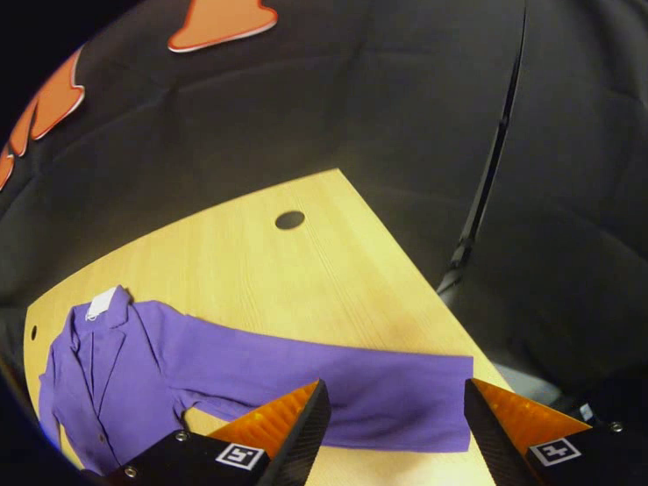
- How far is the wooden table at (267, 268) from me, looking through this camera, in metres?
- Maybe 0.414 metres.
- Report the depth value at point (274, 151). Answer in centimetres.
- Roughly 52.4 centimetres.
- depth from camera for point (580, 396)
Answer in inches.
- That's 19.5 inches.
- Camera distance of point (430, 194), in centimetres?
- About 65.2 centimetres from the camera.
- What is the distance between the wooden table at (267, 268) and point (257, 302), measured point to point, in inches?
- approx 2.6 inches
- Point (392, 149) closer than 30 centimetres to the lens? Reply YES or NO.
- NO
